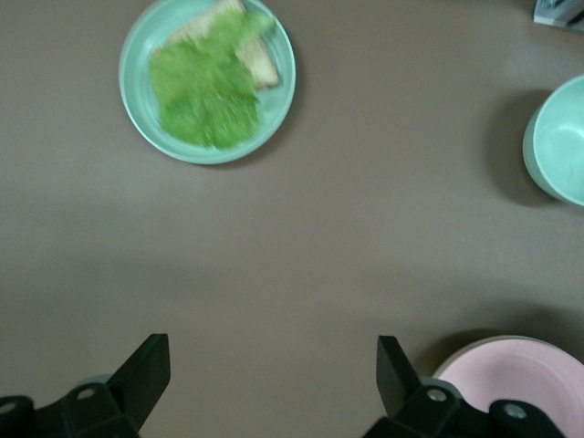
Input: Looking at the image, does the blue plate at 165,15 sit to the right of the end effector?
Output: No
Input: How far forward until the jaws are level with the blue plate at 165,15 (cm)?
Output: 26.4 centimetres
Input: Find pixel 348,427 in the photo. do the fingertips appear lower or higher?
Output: Higher
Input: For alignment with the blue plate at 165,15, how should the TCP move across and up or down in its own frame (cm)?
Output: Left: 13.9 centimetres, up: 27.8 centimetres
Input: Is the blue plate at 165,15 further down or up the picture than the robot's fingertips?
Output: Up
